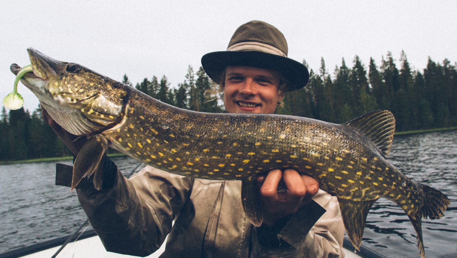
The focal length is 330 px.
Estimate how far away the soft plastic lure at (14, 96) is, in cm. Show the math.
Edges: (31, 65), (6, 109)
Real size ≈ 7.0 cm
Size in pixels = sqrt((31 - 6)^2 + (109 - 65)^2) = 51 px
Depth = focal length * real size / size in pixels = 330 * 7.0 / 51 = 45.3 cm
